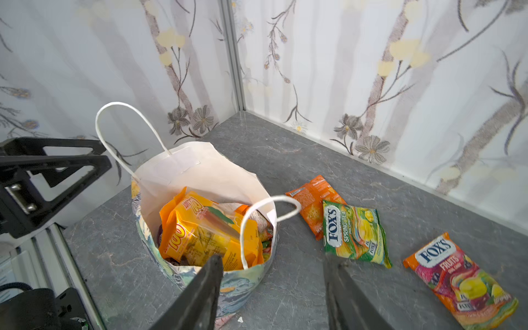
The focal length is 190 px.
1. If this photo were flipped top-to-bottom, on which side of centre would the green packet seen at (354,233) be: left or right?
(1) left
(2) right
(2) right
2. To tow the green packet seen at (354,233) closer to the centre of the photo, which side of it should the rope be tied to, left or right?
(1) right
(2) left
(2) left
